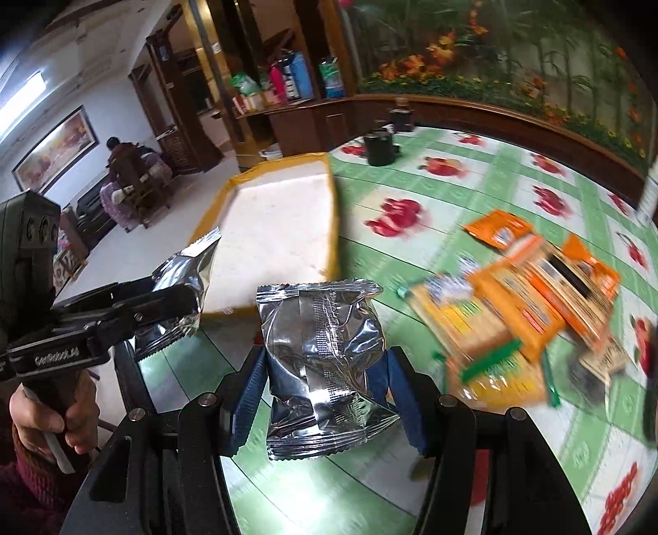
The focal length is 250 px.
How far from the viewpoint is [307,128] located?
4.504 ft

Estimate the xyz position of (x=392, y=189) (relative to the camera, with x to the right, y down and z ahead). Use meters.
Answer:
(0.104, -0.145, 0.361)

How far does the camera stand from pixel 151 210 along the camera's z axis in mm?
2662

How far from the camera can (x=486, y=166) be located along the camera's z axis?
367mm

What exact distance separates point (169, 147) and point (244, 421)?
15.331ft

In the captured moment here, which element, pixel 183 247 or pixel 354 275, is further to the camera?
pixel 183 247

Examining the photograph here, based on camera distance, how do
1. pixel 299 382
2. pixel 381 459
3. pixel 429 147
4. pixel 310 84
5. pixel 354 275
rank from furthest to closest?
pixel 310 84
pixel 429 147
pixel 354 275
pixel 381 459
pixel 299 382

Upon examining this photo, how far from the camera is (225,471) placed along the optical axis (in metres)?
0.15

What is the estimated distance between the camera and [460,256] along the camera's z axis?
9.77 inches

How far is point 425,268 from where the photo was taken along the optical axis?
0.25 meters

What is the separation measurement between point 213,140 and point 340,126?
10.161 feet

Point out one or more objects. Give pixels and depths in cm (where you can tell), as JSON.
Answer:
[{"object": "black cup", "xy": [381, 150], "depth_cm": 40.0}, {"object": "person", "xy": [122, 150]}, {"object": "tray", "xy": [334, 214], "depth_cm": 26.4}]

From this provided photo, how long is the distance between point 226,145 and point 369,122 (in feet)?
10.93

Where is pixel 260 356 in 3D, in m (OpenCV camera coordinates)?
(-0.029, 0.032, 0.105)

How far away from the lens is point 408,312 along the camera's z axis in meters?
0.22

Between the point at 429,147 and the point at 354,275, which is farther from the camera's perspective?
the point at 429,147

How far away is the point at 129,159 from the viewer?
6.440 feet

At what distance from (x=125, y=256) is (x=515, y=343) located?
3208mm
